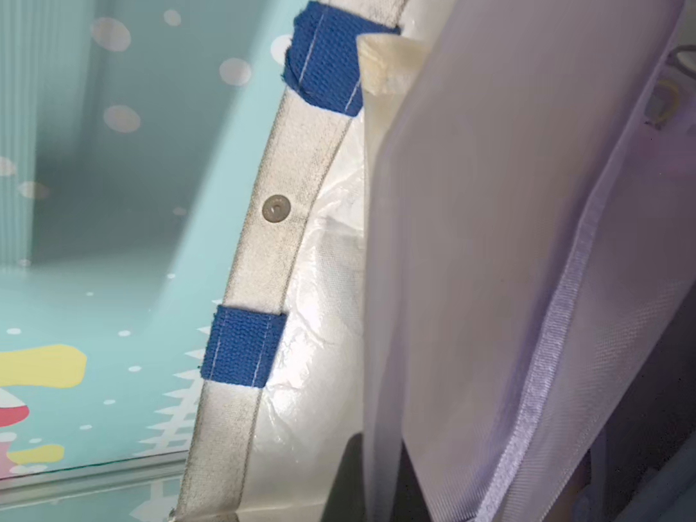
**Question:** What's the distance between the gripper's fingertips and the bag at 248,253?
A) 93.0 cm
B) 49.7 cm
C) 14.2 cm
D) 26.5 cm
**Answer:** C

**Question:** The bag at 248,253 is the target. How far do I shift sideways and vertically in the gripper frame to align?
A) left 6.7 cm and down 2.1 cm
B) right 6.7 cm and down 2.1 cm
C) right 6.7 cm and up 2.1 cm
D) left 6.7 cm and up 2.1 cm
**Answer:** A

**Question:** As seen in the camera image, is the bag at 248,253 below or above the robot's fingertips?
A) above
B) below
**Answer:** A

